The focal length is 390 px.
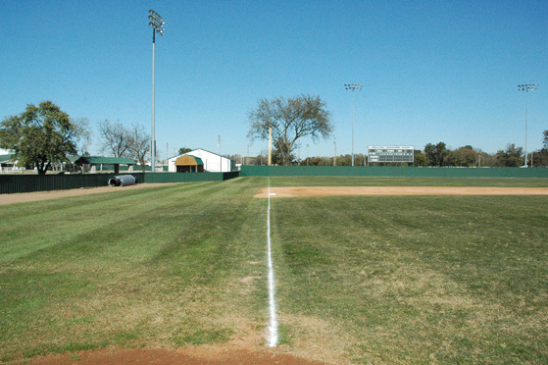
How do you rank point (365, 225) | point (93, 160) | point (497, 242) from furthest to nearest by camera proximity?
point (93, 160) → point (365, 225) → point (497, 242)

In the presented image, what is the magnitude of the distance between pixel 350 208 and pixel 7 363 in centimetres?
1362

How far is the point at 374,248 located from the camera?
27.5 feet

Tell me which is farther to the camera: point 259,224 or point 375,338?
point 259,224

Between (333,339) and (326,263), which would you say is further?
(326,263)

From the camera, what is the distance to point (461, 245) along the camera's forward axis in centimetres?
868

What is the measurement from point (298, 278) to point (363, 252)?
2263mm

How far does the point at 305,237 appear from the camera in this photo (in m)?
9.61

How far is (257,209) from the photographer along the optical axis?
624 inches

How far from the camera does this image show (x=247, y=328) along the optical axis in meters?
4.39

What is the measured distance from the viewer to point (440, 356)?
12.3 feet

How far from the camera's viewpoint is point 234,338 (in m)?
4.15

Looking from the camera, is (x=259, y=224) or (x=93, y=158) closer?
(x=259, y=224)

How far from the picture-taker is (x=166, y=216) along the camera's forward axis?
44.1 feet

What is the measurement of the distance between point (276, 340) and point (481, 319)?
2455 millimetres

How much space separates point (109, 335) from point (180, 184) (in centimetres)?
3298

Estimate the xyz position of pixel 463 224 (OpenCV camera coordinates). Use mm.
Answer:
(5621, 1242, 11793)

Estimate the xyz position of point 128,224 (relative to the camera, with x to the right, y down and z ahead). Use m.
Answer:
(-4.30, 1.24, 11.59)

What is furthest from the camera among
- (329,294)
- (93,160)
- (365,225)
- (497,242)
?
(93,160)

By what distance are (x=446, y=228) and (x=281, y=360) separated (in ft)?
28.7

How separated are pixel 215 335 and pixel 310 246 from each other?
15.1 ft

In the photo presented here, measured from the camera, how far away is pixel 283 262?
7.21 m

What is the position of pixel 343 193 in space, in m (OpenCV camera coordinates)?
(4.40, 0.72, 24.98)
